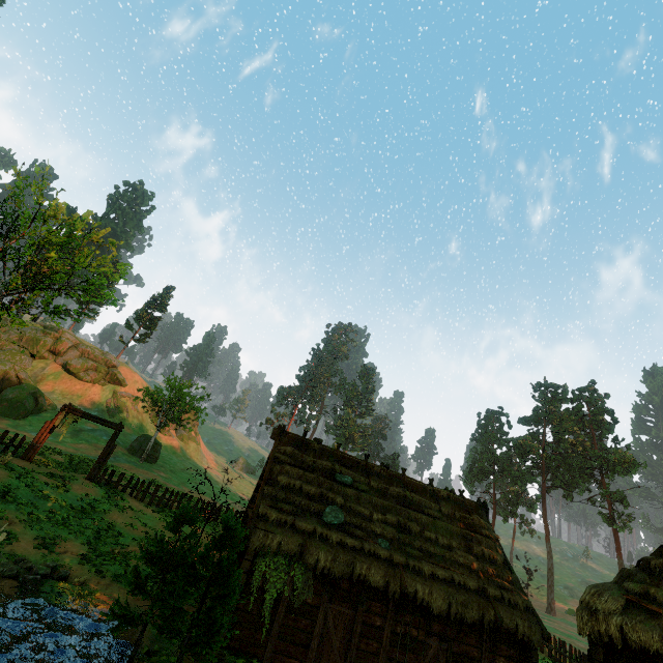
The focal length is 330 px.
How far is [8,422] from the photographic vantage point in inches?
1293

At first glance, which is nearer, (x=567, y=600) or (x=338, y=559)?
(x=338, y=559)

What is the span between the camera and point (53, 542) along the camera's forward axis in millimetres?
14742

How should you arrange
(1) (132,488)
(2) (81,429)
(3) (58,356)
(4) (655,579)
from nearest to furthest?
(4) (655,579) < (1) (132,488) < (2) (81,429) < (3) (58,356)

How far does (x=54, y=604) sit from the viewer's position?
10.9m

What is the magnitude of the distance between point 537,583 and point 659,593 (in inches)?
2972

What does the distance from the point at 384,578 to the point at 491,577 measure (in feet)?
18.0

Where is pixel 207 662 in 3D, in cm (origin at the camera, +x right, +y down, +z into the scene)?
(-267, 713, 714)

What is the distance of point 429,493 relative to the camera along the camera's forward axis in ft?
59.2

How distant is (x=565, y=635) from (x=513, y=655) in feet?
100

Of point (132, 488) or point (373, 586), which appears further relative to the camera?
point (132, 488)

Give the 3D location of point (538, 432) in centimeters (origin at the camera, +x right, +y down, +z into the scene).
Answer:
(3865, 1889, 6200)

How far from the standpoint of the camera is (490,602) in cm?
1330

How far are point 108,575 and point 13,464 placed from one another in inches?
372

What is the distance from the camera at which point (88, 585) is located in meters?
12.2

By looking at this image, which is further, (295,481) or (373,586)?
(295,481)

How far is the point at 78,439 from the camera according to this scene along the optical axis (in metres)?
35.1

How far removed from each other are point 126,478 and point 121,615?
24448 mm

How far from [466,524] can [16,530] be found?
67.6ft

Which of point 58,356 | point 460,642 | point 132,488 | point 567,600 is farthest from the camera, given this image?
point 567,600

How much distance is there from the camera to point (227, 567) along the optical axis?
7867 mm

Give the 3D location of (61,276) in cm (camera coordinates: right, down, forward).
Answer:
(-2078, -427, 2553)

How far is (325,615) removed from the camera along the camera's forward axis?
12.0 meters
